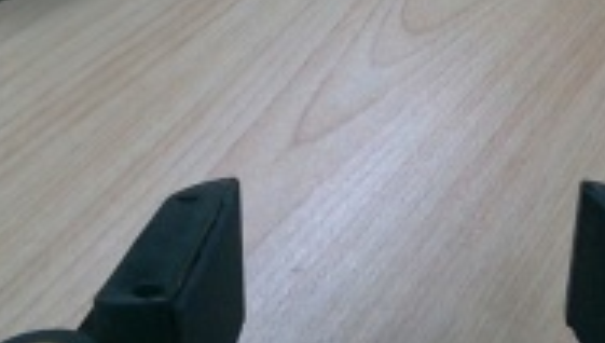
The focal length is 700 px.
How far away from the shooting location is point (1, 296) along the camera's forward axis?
0.466 ft

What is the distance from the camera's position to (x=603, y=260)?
0.087m

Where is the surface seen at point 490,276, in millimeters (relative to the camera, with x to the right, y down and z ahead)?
(37, 21, 136)

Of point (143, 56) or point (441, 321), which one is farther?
point (143, 56)

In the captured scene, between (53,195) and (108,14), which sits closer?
(53,195)

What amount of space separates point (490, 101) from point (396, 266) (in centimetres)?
5.1

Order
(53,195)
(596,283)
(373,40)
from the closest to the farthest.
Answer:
(596,283)
(53,195)
(373,40)

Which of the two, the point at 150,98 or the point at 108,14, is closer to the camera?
the point at 150,98

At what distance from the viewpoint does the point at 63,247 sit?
0.148 meters

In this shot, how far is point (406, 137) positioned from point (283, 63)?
0.039 m

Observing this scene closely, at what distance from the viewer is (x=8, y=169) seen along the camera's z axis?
0.534ft

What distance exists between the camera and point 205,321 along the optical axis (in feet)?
0.262

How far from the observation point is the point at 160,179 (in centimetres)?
15.8

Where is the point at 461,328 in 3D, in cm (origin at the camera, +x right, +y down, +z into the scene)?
(3.0, 3.0, 13.0)

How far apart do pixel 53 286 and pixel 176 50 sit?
0.071m

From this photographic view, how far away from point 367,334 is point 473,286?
2.3 cm

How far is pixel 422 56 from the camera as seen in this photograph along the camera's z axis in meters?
0.176

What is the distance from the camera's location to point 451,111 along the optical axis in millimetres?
164

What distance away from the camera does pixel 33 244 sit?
0.149 m

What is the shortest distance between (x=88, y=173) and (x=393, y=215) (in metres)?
0.069

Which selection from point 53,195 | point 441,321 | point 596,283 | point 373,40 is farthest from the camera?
point 373,40

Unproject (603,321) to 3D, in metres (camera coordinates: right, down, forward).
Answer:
(0.039, 0.019, 0.088)
